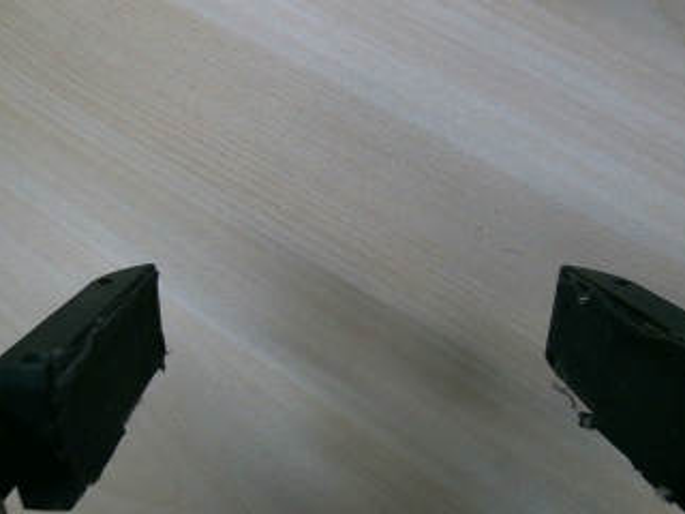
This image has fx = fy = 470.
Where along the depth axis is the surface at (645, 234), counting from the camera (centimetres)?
12.6 cm
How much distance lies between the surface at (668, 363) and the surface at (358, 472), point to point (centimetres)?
8.7 cm
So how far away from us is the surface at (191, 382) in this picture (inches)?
5.4 in
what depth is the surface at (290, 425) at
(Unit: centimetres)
13.3 cm
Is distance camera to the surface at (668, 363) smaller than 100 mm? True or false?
true
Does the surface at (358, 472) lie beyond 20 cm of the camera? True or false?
false
